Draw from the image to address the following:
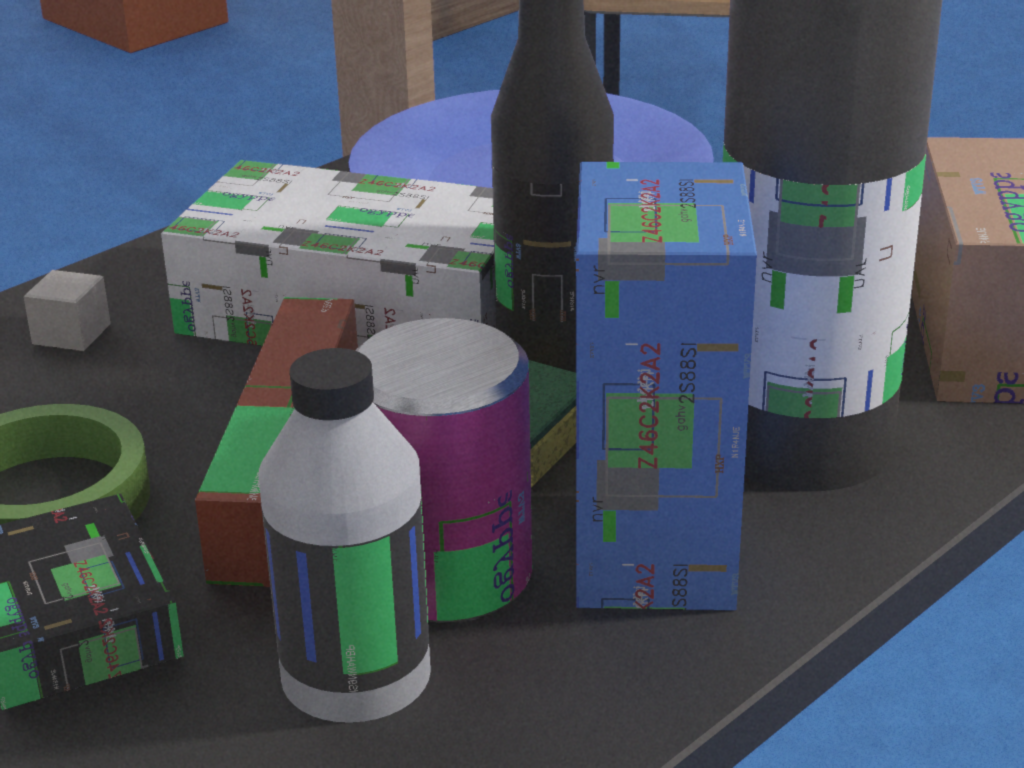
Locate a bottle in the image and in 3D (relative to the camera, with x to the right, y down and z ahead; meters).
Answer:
(345, 547), at (-0.061, 0.060, 0.644)

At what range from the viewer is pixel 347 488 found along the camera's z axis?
25.07 inches

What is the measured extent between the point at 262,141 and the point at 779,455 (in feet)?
8.332

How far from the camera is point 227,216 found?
942mm

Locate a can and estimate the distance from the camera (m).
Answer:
(463, 456), 0.692 m

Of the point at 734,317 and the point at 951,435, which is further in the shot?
the point at 951,435

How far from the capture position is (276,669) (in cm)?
71.5

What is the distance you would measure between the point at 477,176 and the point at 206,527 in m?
0.434

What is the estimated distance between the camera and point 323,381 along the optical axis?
2.073 feet

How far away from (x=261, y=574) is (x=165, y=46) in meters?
3.094

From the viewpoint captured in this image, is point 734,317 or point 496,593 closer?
point 734,317

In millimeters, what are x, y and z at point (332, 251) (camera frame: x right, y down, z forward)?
(-92, -68, 904)

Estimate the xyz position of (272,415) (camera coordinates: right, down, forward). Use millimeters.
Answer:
(-108, 14, 797)

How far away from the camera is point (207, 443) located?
0.863 metres

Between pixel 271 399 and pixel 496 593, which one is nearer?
pixel 496 593

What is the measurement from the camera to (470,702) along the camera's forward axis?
2.281 ft

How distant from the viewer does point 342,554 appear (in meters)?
0.645

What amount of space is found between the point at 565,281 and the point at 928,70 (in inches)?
8.46

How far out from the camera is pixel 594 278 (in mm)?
664
